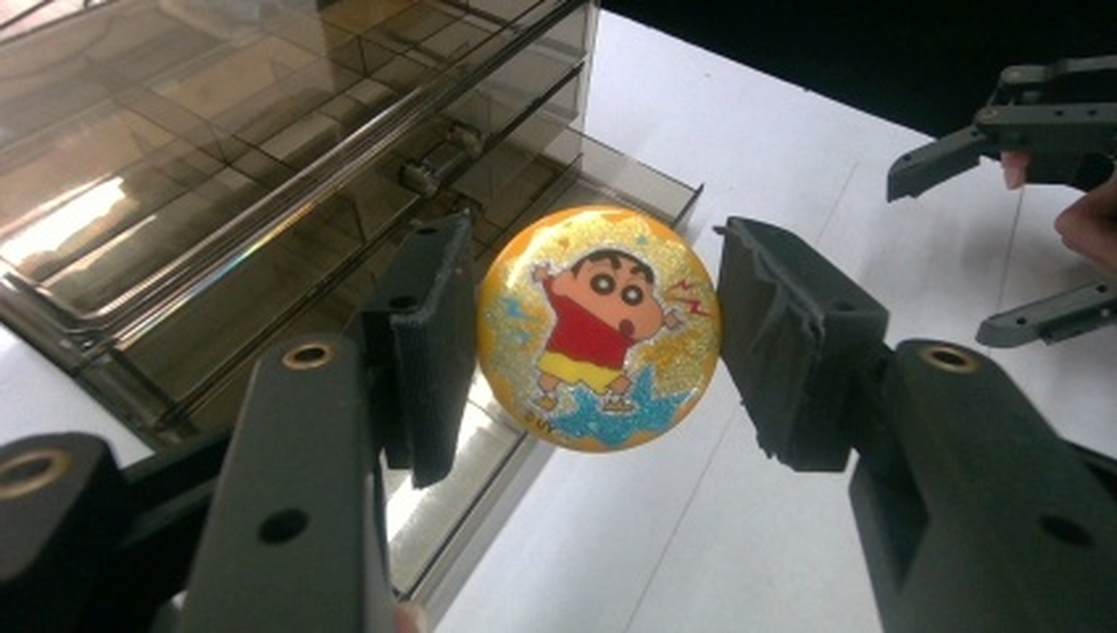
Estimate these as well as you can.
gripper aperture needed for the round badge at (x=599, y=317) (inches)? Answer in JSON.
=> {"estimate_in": 1.6}
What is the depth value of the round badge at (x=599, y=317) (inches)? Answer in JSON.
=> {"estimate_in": 3.7}
